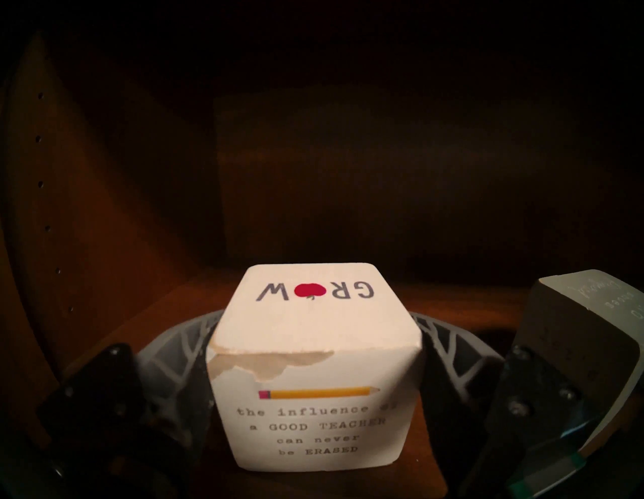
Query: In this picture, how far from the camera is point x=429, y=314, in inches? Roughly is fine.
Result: That's 9in.
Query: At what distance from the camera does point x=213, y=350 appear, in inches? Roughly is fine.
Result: That's 3in.
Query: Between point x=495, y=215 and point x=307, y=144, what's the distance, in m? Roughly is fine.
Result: Roughly 0.26m.
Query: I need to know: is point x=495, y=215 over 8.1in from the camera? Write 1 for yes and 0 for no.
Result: 1
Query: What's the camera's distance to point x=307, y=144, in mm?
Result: Maybe 314mm.
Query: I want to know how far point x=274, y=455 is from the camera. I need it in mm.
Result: Roughly 87mm.
